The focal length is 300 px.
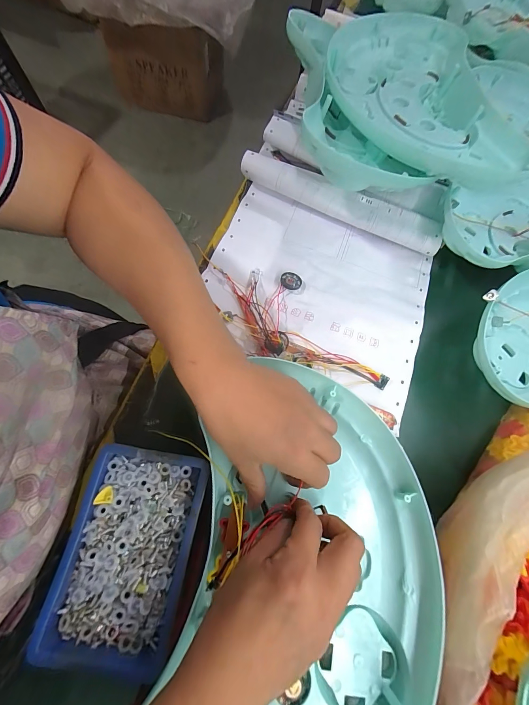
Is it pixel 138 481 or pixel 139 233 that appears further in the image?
pixel 138 481

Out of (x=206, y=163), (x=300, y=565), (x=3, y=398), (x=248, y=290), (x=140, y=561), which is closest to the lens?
(x=3, y=398)

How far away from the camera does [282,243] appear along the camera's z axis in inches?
15.68

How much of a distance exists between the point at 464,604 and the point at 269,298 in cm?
33.4

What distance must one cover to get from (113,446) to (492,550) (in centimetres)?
32.0

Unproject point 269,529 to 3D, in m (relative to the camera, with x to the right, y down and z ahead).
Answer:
(0.005, 0.140, 0.254)

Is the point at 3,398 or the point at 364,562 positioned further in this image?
the point at 364,562

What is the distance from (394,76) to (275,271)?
30.5 cm

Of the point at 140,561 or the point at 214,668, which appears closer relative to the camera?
the point at 214,668

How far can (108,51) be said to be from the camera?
1241mm

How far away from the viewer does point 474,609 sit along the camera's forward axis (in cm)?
24.5

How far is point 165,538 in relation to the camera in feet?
0.866

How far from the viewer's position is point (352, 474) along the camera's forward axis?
0.297 m

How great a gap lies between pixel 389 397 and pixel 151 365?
0.277 metres

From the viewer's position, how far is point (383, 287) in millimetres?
391

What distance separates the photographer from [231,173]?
5.180 ft

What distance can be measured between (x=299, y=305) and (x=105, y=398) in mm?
243

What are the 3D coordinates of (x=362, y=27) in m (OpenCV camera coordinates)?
(0.141, -0.467, 0.389)

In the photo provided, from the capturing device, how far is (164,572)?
255 millimetres

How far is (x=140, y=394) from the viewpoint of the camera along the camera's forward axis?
0.337 meters

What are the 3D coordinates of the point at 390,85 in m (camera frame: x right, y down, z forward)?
(0.167, -0.353, 0.363)

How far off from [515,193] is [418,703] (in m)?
0.592

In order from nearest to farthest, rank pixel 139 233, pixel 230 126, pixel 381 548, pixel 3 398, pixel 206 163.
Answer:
1. pixel 3 398
2. pixel 139 233
3. pixel 381 548
4. pixel 230 126
5. pixel 206 163
